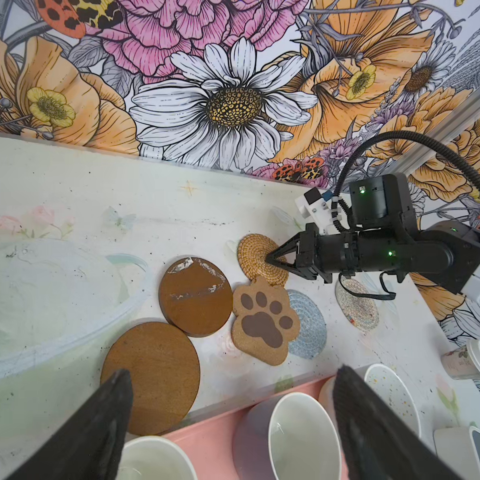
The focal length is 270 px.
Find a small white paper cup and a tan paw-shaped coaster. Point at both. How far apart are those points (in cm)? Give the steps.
Small white paper cup: pixel (472, 362), depth ≈ 52.4 cm
Tan paw-shaped coaster: pixel (267, 324), depth ≈ 41.8 cm
Difference in the image plane ≈ 42.6 cm
Depth difference = 52.4 − 41.8 = 10.6 cm
Total distance = √(difference in the image plane² + depth difference²) = √(42.6² + 10.6²) = 43.9 cm
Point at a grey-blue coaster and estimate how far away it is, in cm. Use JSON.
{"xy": [307, 345], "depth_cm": 43.9}
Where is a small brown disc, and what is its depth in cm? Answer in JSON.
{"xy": [152, 351], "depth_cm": 31.7}
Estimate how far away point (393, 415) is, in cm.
7.1
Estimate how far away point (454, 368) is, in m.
0.56
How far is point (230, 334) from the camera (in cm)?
38.6
